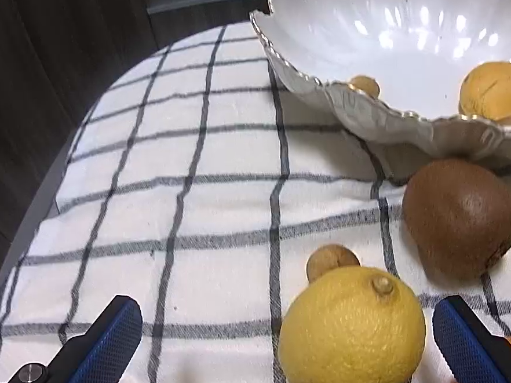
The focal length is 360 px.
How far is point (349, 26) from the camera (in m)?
0.324
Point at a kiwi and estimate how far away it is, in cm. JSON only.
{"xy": [460, 212], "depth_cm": 14.5}
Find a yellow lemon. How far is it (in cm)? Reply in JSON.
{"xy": [354, 335], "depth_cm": 10.1}
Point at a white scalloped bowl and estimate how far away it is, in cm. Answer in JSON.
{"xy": [412, 29], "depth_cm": 33.1}
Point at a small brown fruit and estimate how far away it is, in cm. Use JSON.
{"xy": [328, 257], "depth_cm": 16.3}
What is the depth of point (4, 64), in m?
0.653
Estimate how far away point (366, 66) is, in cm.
29.5
